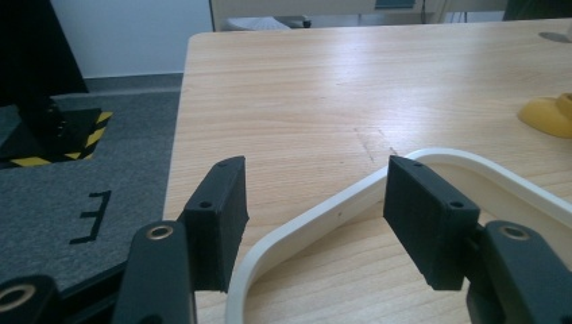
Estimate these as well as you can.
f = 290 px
Operator: What's the depth to point x=162, y=14?
Robot: It's about 127.2 cm away.
Operator: What's the depth to point x=228, y=239?
Robot: It's about 7.7 cm away.
Operator: What's the depth to point x=97, y=191?
Robot: It's about 97.9 cm away.
Operator: What's the depth to point x=209, y=184?
Robot: It's about 8.2 cm away.
Operator: What's the depth to point x=95, y=222?
Robot: It's about 89.1 cm away.
